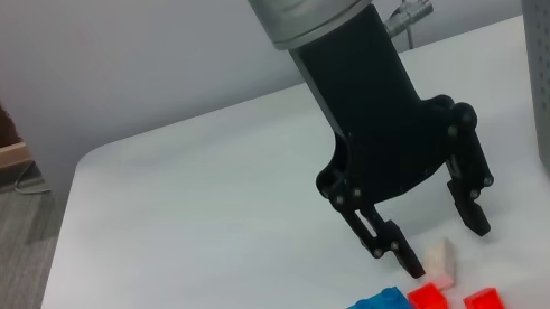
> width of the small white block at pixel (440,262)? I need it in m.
0.017 metres
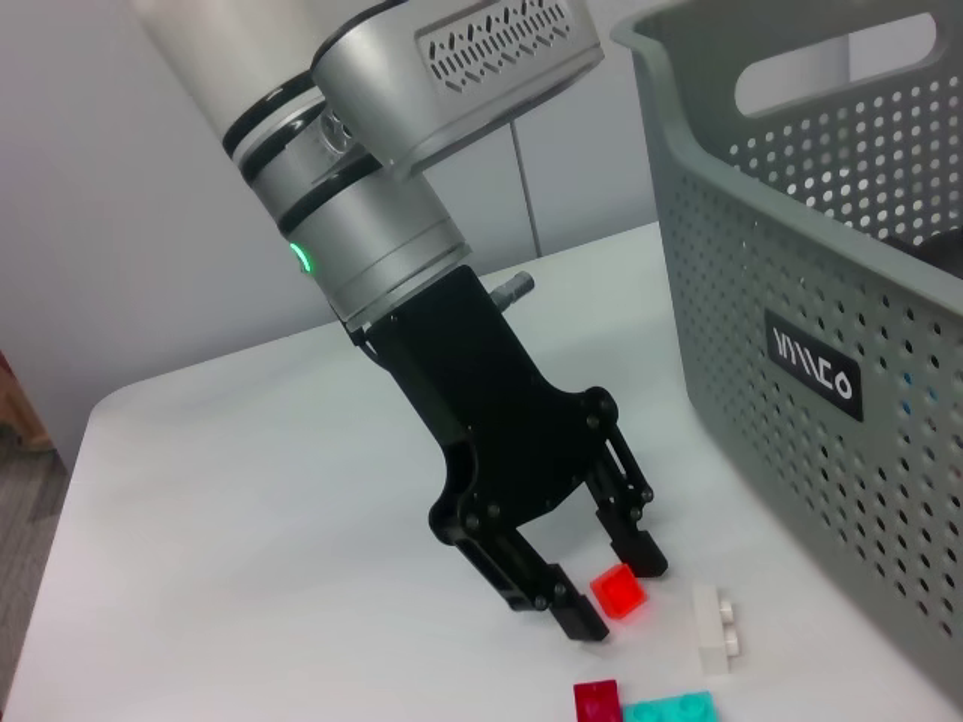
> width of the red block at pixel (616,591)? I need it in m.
0.018 metres
